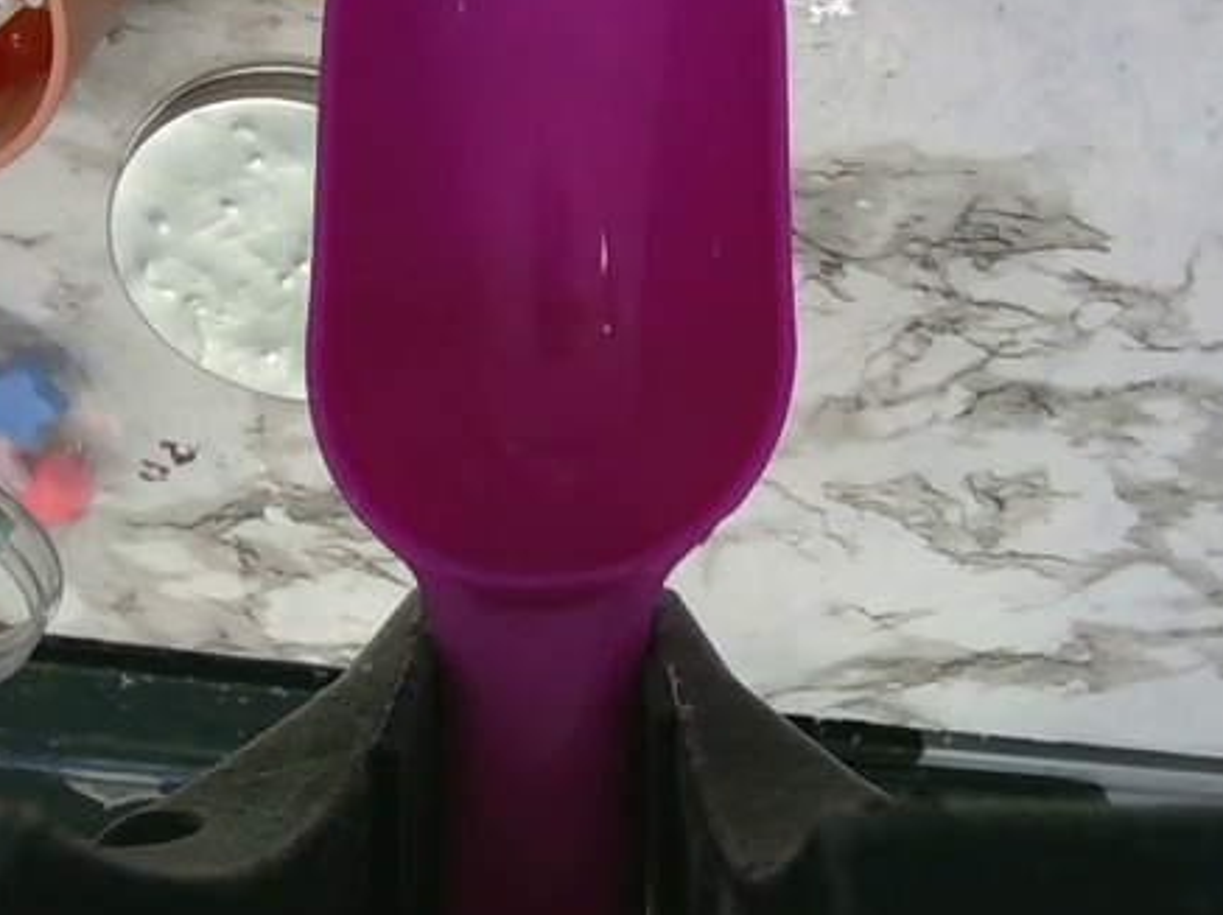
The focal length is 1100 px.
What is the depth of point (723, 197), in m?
0.133
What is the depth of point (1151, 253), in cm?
26.6
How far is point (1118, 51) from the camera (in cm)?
23.0
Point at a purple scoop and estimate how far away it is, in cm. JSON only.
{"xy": [555, 292], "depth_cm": 13.4}
